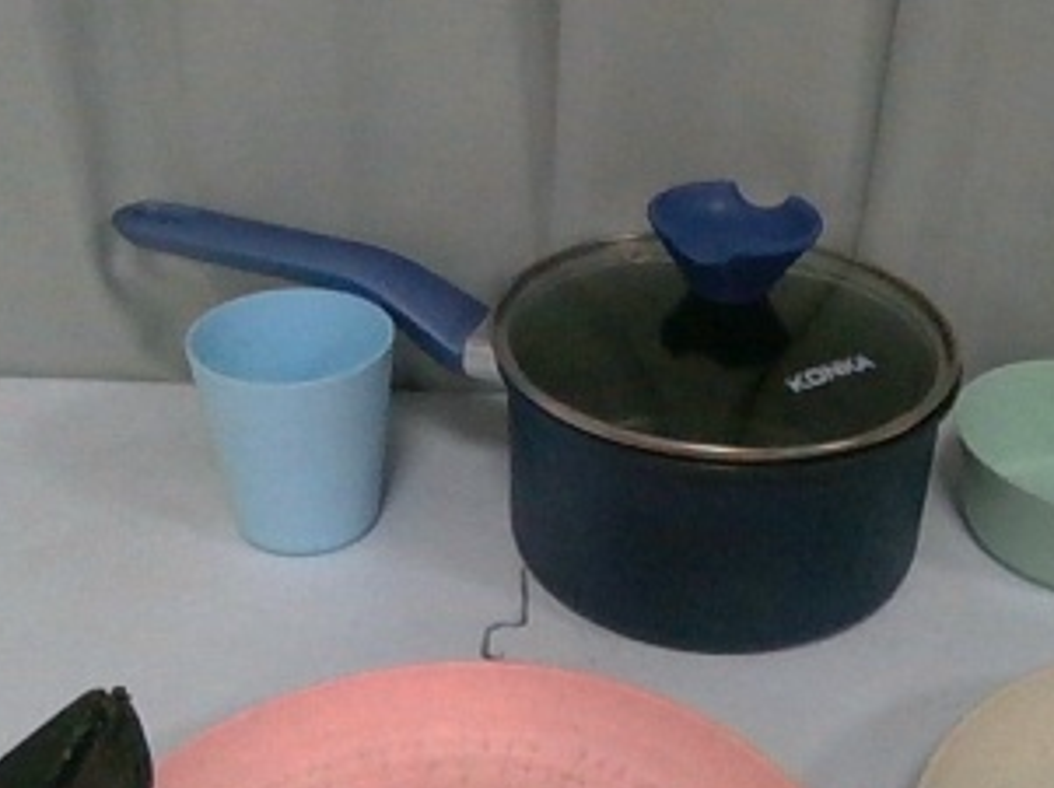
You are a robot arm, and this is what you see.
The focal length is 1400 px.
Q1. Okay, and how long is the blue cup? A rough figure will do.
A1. 10 cm

